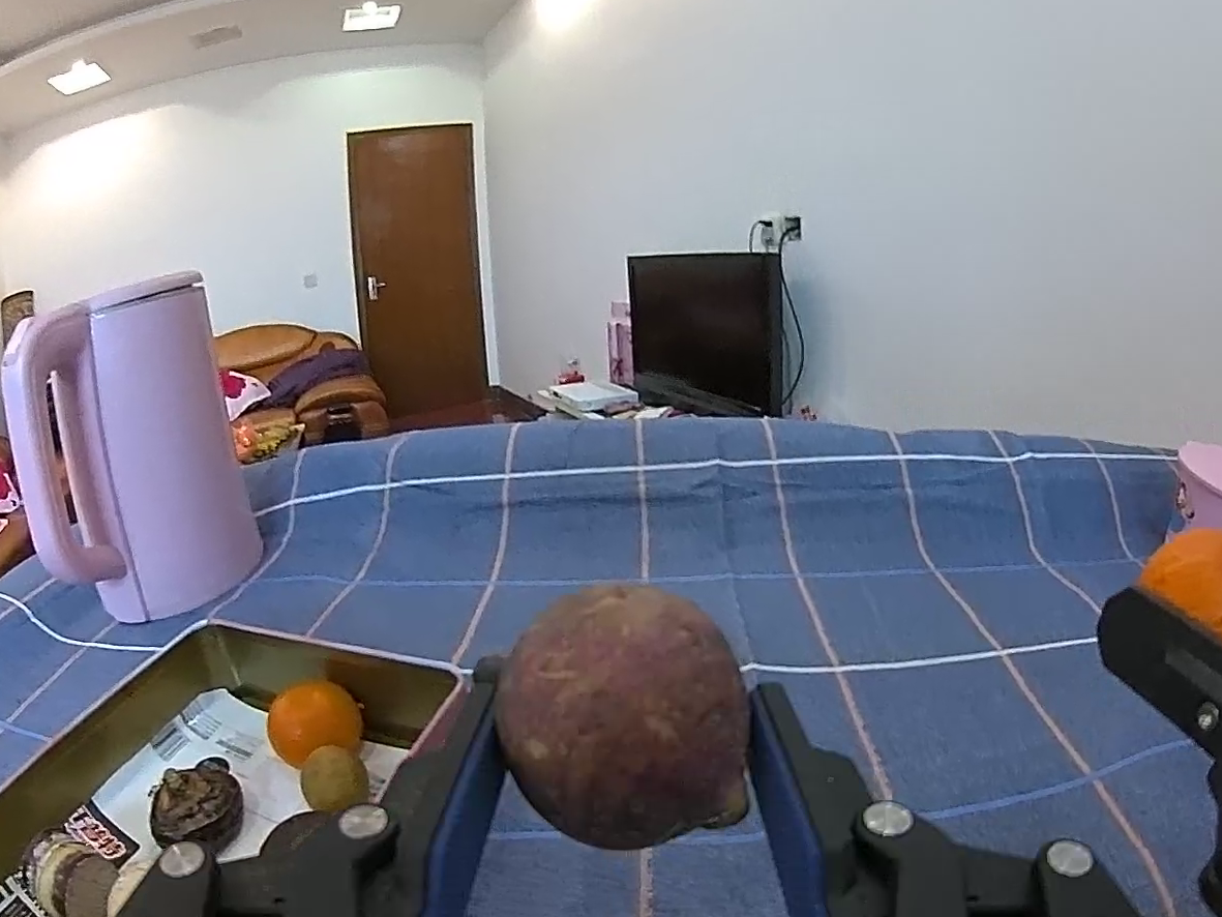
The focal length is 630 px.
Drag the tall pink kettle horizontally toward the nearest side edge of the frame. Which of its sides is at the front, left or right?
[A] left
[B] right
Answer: A
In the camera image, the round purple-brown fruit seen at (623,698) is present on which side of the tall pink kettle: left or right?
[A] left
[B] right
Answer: B
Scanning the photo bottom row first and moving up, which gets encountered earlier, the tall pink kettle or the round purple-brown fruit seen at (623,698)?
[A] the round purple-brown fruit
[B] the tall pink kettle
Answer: A
